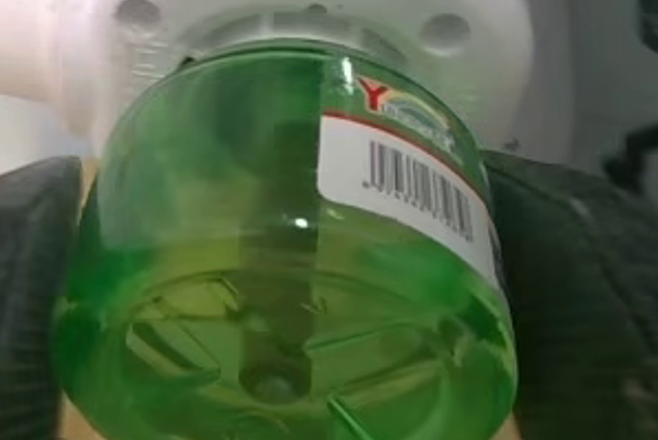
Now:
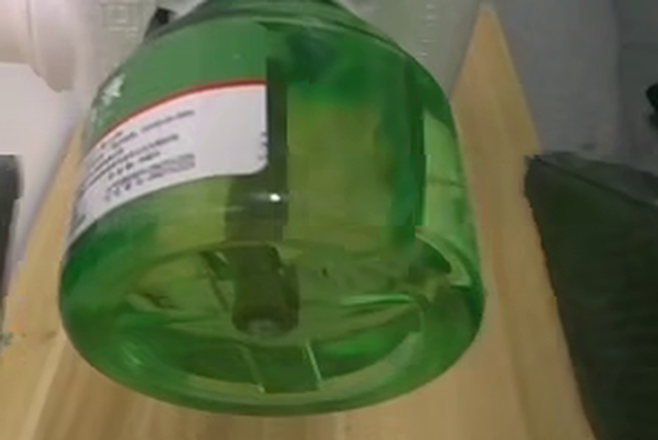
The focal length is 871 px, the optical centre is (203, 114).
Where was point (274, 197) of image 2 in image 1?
moved
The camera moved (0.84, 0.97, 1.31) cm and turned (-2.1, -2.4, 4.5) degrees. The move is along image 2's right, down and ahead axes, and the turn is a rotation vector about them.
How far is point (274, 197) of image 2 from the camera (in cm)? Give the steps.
In image 1: it moved, so can't triangulate
Depth by eye ≈ 7.8 cm
